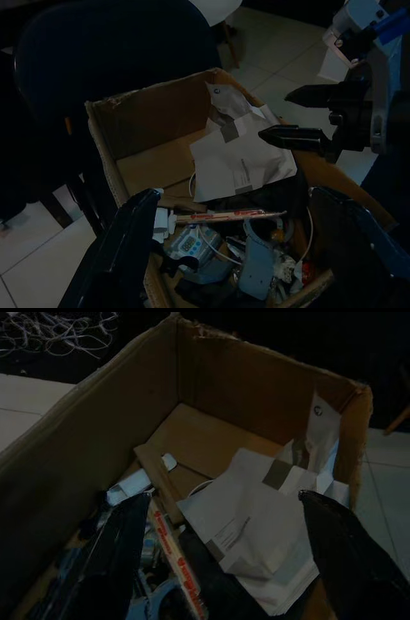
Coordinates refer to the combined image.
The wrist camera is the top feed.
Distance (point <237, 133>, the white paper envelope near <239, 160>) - 0.054 m
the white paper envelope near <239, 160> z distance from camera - 0.510 m
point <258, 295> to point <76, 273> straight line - 0.385 m
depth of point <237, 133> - 0.516 m
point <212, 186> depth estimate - 0.536 m
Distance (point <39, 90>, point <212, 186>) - 0.369 m
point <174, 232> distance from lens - 0.516 m
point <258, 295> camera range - 0.388 m
